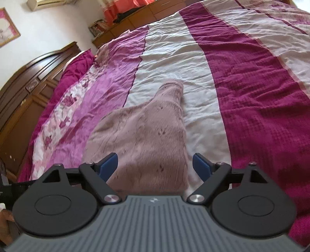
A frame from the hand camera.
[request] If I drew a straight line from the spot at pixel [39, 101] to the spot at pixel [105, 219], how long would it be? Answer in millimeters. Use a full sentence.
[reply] The spot at pixel [39, 101] and the spot at pixel [105, 219] sit about 1478 mm from each other.
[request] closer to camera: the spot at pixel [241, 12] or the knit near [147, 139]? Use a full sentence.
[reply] Comparing how far the spot at pixel [241, 12] and the knit near [147, 139] are from the camera, the nearer is the knit near [147, 139].
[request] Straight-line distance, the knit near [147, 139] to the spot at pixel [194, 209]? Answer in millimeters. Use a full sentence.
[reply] The 3D distance between the knit near [147, 139] and the spot at pixel [194, 209] comes to 171 mm.
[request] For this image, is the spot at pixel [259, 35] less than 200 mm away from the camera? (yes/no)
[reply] No
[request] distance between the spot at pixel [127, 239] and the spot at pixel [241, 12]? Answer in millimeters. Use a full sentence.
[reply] In the real scene, the spot at pixel [127, 239] and the spot at pixel [241, 12] are separated by 919 mm, point to point.
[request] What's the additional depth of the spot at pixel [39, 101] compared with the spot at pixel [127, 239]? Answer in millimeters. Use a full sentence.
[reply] Along the optical axis, the spot at pixel [39, 101] is offset behind the spot at pixel [127, 239] by 1005 mm.
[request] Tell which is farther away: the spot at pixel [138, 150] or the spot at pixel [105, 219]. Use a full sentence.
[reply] Comparing how far the spot at pixel [138, 150] and the spot at pixel [105, 219] are from the camera, the farther is the spot at pixel [138, 150].
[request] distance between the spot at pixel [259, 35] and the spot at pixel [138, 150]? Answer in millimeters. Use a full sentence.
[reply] The distance of the spot at pixel [259, 35] from the spot at pixel [138, 150] is about 497 mm.
